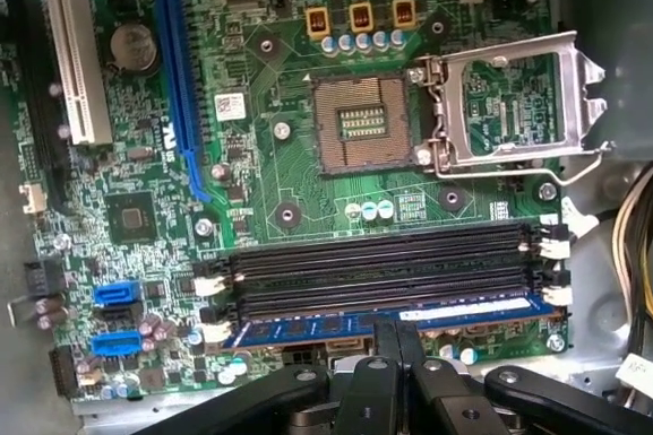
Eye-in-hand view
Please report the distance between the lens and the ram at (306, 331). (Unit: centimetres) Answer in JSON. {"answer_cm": 19.1}
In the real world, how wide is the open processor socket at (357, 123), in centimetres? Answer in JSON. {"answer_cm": 3.9}
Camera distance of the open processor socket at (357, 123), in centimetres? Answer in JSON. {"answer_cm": 19.9}
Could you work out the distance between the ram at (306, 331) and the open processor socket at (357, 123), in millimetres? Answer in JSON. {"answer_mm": 93}
